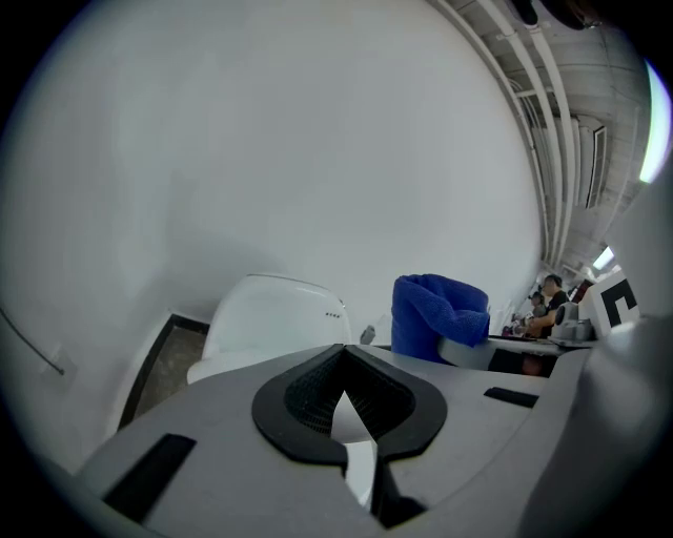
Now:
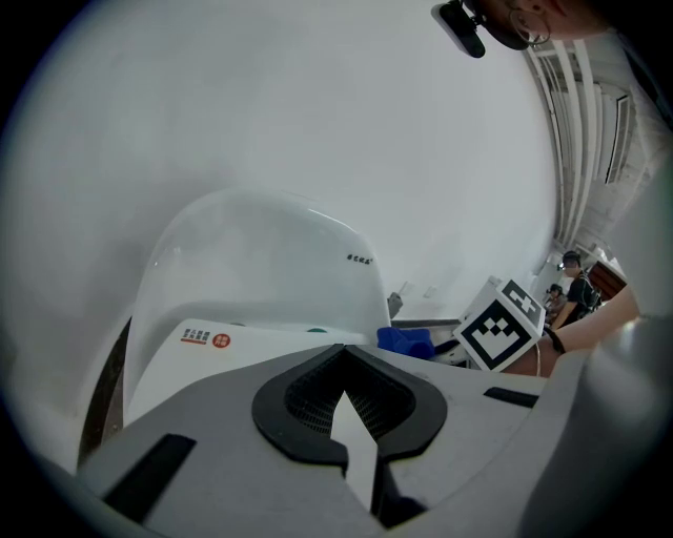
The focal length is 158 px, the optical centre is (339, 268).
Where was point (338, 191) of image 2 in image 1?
[326, 254]
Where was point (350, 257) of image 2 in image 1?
[325, 314]
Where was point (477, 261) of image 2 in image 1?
hidden
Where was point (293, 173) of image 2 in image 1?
[294, 242]
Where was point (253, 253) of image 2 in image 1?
[273, 316]
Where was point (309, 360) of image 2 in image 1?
on the gripper
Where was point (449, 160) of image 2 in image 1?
[418, 221]
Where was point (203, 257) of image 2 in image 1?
[247, 318]
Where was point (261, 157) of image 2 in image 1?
[270, 230]
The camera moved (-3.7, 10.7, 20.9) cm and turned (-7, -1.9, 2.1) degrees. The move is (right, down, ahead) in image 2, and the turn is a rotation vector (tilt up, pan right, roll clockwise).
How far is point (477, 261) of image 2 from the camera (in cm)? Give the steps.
Same point in image 1: hidden, so can't triangulate
Depth ~ 97.5 cm
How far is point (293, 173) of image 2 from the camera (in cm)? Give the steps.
Same point in image 1: (294, 242)
Lens distortion: too large to triangulate
Depth ~ 43.0 cm
